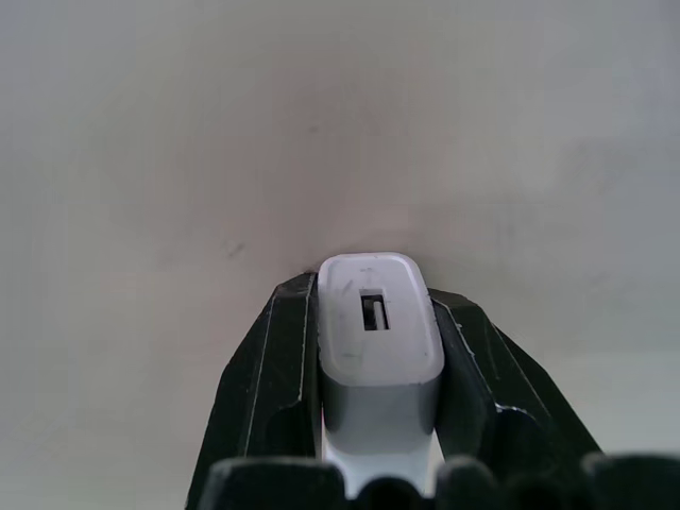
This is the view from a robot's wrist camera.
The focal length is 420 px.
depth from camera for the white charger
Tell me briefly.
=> Roughly 8.2 cm.
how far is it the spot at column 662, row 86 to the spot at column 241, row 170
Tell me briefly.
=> That's roughly 9.1 cm.
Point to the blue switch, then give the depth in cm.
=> There isn't a blue switch in this view.
